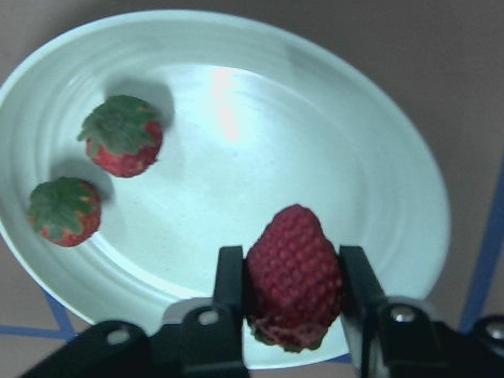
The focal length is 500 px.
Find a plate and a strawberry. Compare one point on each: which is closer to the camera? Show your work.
Plate: at (273, 123), depth ≈ 20.6 cm
Strawberry: at (293, 262), depth ≈ 13.5 cm
Comparison: 13.5 < 20.6
Closer: strawberry
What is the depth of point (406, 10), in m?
0.18
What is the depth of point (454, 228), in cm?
23.5
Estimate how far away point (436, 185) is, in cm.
19.4
